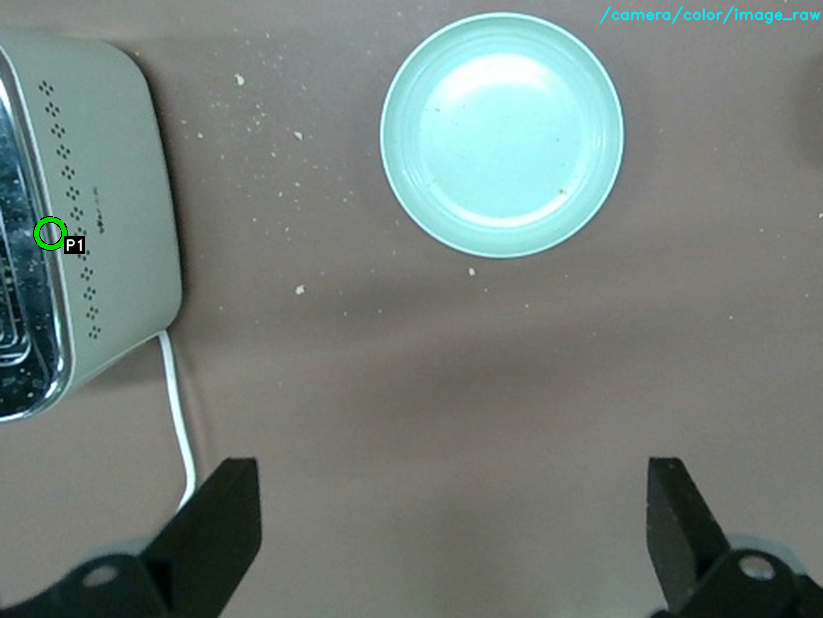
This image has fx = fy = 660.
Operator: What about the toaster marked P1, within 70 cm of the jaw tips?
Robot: yes
